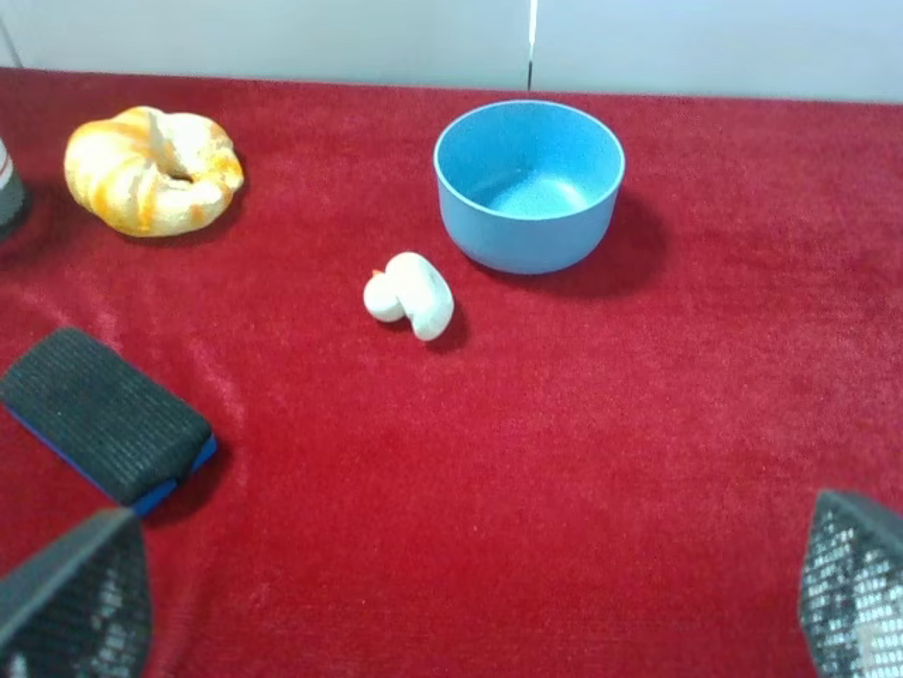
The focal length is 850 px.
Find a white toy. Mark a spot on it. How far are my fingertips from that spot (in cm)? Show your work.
Where the fingertips would meet: pixel (481, 562), depth ≈ 12.0 cm
White toy: pixel (412, 290), depth ≈ 47.6 cm
Ahead = object depth − fingertip depth = 47.6 − 12.0 = 35.6 cm
Right of the fingertips ≈ -2.5 cm
Down from the fingertips ≈ -6.1 cm
Total distance = √(ahead² + right² + down²) = √(35.6² + (-2.5)² + (-6.1)²) = 36.2 cm
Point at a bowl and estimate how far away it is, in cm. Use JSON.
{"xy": [528, 170], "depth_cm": 58.5}
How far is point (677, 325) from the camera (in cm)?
50.2
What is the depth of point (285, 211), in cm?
57.1
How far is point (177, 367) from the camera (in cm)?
48.2
